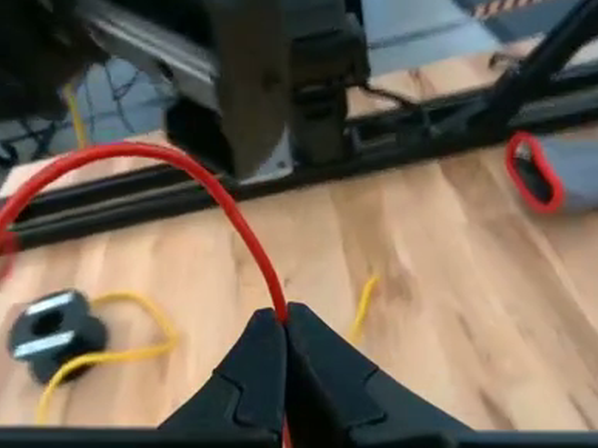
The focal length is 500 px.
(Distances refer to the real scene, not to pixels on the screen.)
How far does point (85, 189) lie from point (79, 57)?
41.8 centimetres

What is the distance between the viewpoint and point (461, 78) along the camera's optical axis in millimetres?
556

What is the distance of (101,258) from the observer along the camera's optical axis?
1.484 ft

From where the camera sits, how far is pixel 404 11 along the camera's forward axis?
8.122 ft

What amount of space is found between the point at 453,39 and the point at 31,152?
6.306 ft

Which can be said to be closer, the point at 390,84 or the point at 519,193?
the point at 519,193

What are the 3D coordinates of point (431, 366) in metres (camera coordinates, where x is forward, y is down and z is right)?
(0.316, 0.088, 0.081)

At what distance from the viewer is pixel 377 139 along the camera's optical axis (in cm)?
47.2

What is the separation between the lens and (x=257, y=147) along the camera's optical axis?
4.54 inches

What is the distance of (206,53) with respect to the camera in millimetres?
98

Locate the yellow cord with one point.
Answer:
(124, 356)

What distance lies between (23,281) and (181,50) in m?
0.430

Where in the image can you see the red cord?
(278,308)

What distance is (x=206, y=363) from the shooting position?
0.344 meters

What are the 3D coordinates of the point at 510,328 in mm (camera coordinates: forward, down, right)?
(327, 66, 131)

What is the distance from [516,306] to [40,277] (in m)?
0.399

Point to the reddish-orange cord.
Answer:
[217, 190]

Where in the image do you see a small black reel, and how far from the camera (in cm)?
(57, 328), 35.2 cm

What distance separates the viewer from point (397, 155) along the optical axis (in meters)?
0.461

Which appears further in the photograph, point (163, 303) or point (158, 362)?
point (163, 303)

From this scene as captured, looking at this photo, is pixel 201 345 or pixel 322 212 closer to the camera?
pixel 201 345
